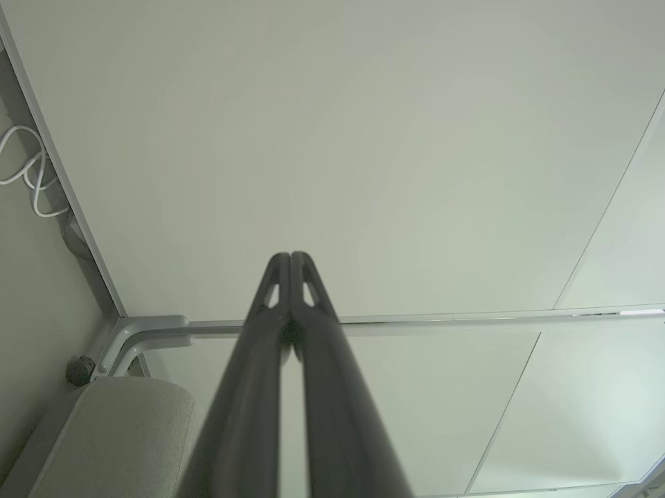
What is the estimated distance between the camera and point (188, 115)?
604 millimetres

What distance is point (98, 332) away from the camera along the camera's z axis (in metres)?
0.863

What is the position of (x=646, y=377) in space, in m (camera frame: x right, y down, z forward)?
(1.014, 0.416, 1.151)

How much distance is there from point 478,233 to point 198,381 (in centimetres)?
92.4

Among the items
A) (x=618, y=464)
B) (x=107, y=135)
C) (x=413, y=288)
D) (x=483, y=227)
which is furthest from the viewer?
(x=618, y=464)

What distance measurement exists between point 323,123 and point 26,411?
82.1 cm

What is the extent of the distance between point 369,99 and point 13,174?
70.7cm

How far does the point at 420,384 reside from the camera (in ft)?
3.614

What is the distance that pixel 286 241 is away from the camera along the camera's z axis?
0.783m

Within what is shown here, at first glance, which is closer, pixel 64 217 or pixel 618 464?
pixel 64 217

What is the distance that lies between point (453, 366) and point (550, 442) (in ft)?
2.218

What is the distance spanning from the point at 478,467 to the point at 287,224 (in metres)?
1.365

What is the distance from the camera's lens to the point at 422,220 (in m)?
0.786

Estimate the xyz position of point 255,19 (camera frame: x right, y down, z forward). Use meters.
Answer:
(-0.125, -0.381, 0.533)

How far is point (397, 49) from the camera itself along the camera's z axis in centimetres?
58.5

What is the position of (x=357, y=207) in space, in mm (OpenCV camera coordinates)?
(56, -93, 753)

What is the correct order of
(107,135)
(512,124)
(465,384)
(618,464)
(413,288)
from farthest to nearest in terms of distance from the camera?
1. (618,464)
2. (465,384)
3. (413,288)
4. (512,124)
5. (107,135)

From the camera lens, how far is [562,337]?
1.005 meters

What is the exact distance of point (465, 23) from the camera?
0.573 metres

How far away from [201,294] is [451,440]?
107.8 centimetres

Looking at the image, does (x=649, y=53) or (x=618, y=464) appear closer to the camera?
(x=649, y=53)

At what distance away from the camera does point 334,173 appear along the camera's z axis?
2.304 feet
